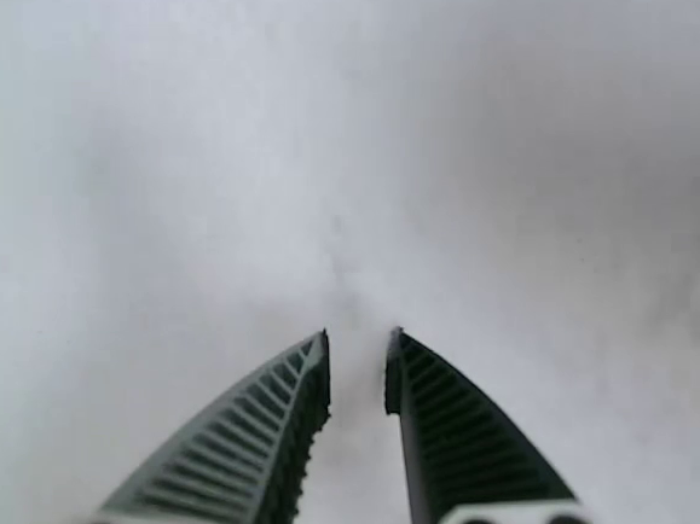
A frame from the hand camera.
[request] Quick one: depth of pixel (345, 112)? Give it in mm.
[reply] about 149 mm
[request] What's the depth to pixel (577, 325)? Give it in mm.
[reply] about 131 mm
[request] what is distance of pixel (502, 425) to the camera
Give it in mm.
[reply] about 98 mm
[request] Which is the closer of the two, pixel (387, 464) or pixel (273, 390)?
[reply] pixel (273, 390)
[request] From where this photo was taken, how far away is pixel (327, 166)? Give it in mm.
[reply] about 151 mm
[request] Is the separation between pixel (342, 281) and the camera under 66 mm?
[reply] no
